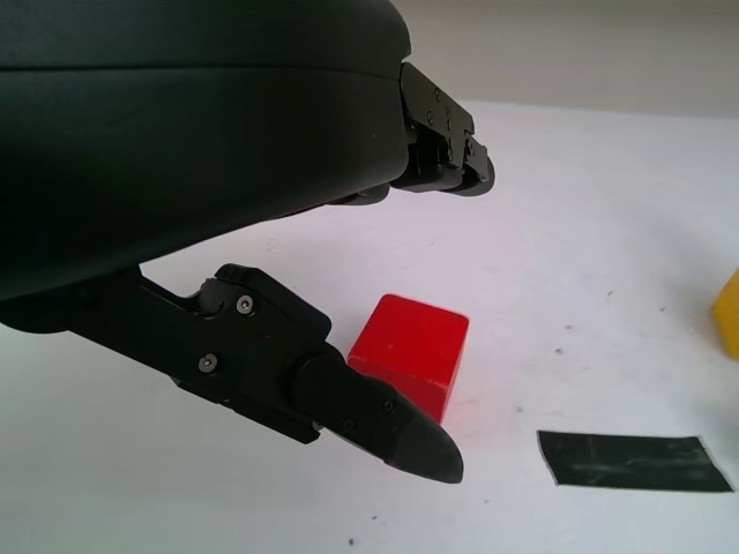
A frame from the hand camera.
Input: What depth does the camera see pixel 433,256 at (cm)? Reply in plain English.
Output: Somewhere near 32 centimeters.
Input: Point to the red block, then give the depth in cm.
Output: 409,352, 21 centimeters
Input: Work out how far pixel 524,473 is from the camera's viewpoint. I need it in cm. Reply in plain English.
Output: Looks like 22 centimeters.
